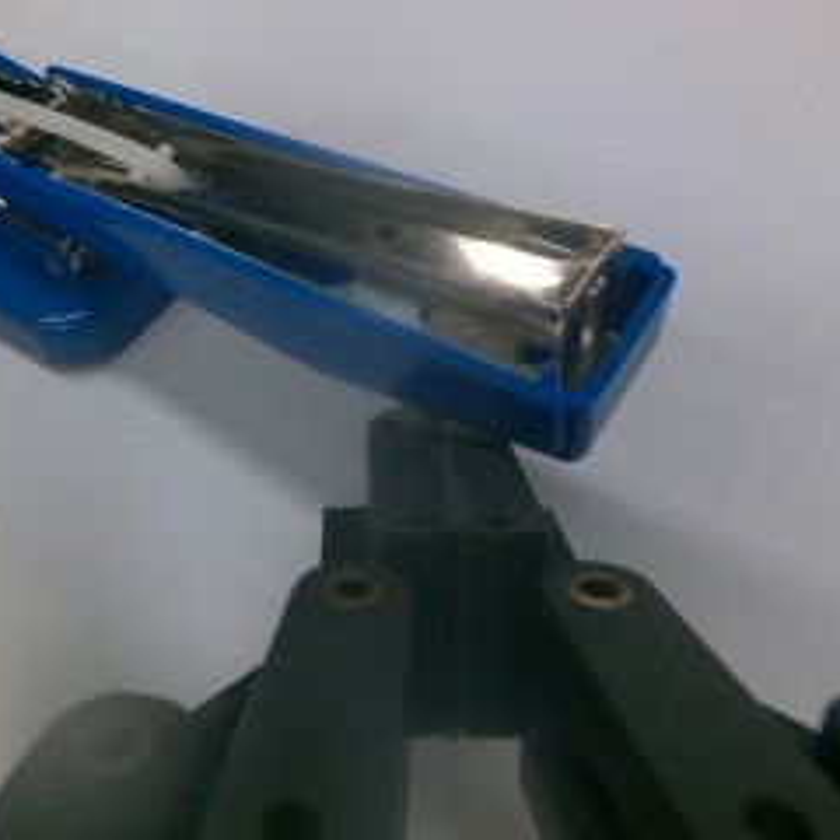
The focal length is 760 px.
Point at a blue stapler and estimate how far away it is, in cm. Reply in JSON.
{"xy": [64, 201], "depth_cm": 11.7}
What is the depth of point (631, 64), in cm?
17.6
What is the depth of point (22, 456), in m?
0.13
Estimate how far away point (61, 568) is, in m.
0.12
